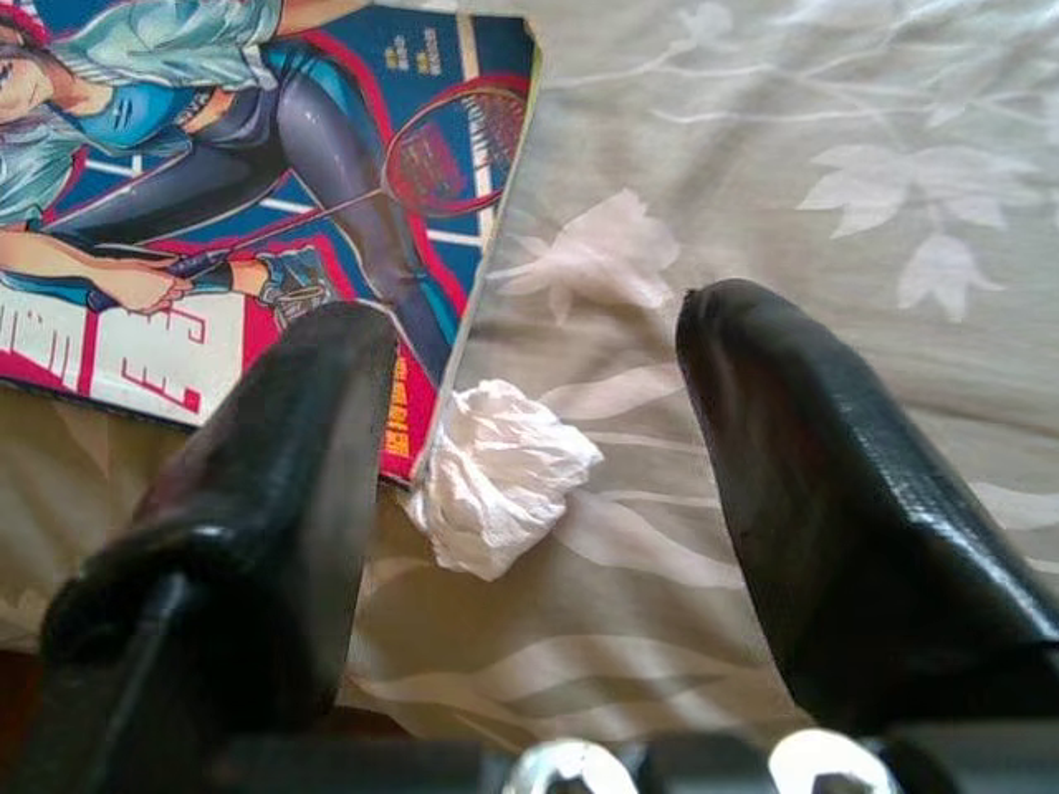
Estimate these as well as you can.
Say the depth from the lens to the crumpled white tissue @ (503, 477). Approximately 0.186m.
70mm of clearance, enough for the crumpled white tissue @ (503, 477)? yes
